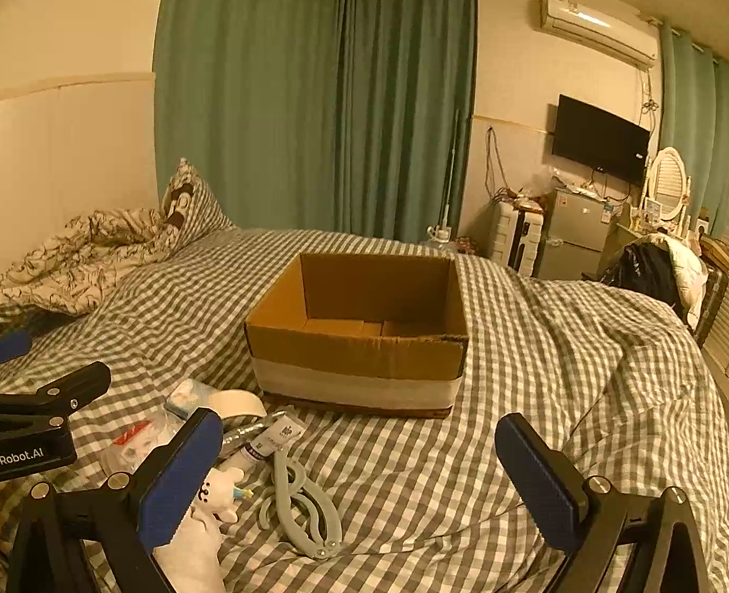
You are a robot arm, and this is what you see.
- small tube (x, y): <269, 442>
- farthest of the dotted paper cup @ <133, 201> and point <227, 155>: dotted paper cup not found
